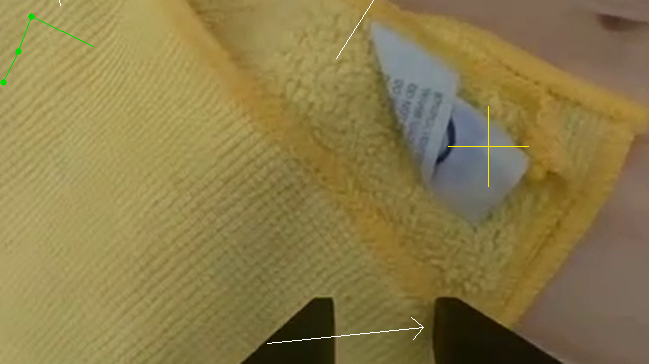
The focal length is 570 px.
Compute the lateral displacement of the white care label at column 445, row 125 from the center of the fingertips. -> Around 0.011 metres to the right.
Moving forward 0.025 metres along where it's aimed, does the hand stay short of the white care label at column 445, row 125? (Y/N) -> N.
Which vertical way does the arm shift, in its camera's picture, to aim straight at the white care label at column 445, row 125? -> Move the hand up.
